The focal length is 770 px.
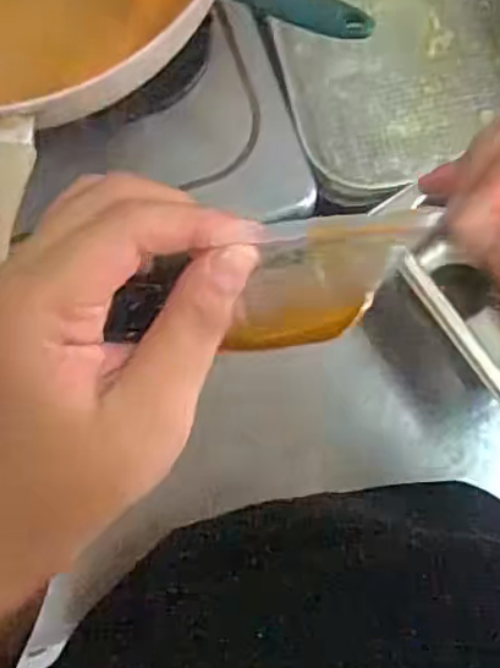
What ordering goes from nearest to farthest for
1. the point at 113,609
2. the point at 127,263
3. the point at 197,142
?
the point at 127,263 → the point at 113,609 → the point at 197,142

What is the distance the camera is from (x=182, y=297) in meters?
0.224

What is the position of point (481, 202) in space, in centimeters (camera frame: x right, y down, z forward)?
(7.4, -4.2, 24.0)

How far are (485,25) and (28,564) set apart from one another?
0.560 meters

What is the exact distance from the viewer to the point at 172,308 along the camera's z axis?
22.3 cm

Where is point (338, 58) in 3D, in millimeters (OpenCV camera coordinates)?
(77, -239, 665)

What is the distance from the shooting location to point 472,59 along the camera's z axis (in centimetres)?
63.5

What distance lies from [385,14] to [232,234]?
527 millimetres

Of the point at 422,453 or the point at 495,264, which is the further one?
the point at 422,453

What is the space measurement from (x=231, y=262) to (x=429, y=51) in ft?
1.667

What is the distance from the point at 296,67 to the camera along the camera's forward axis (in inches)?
25.93

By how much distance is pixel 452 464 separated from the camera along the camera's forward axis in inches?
23.38

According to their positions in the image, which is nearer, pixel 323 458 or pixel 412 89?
pixel 323 458

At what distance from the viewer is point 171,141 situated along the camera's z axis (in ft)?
1.776

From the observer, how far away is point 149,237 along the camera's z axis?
0.712ft

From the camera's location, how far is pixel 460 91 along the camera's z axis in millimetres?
641

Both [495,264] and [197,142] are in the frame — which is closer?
[495,264]

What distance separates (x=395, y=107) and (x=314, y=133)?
0.075m

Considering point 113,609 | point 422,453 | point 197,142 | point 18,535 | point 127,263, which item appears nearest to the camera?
point 127,263

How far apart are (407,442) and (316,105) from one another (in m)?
0.291

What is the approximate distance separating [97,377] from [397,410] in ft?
1.347

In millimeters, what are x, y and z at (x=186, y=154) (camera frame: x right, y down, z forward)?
(-43, -124, 535)

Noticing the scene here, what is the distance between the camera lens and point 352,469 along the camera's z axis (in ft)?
1.901
